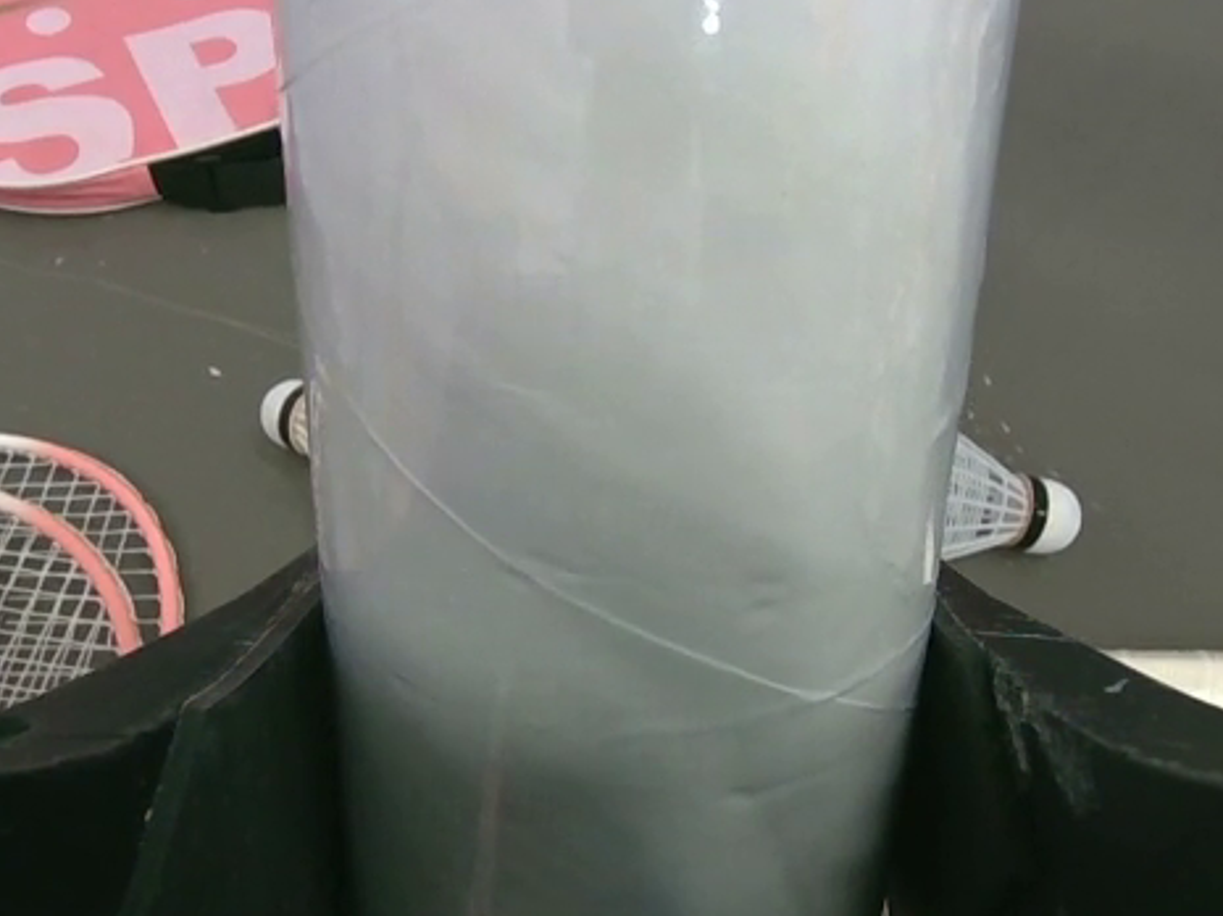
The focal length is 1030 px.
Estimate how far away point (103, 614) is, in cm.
34.9
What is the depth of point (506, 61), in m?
0.068
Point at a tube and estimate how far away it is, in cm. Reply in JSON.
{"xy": [643, 56], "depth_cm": 6.7}
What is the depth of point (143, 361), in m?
0.426
